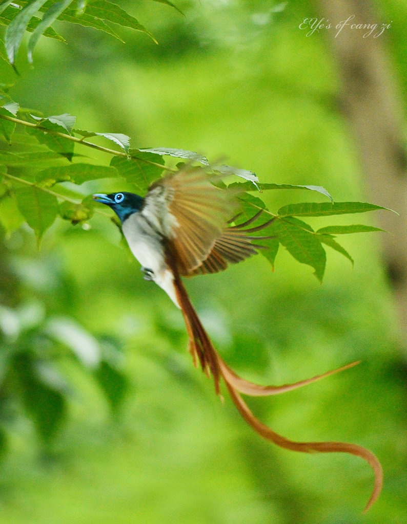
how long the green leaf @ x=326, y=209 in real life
Approximately 8.0 centimeters.
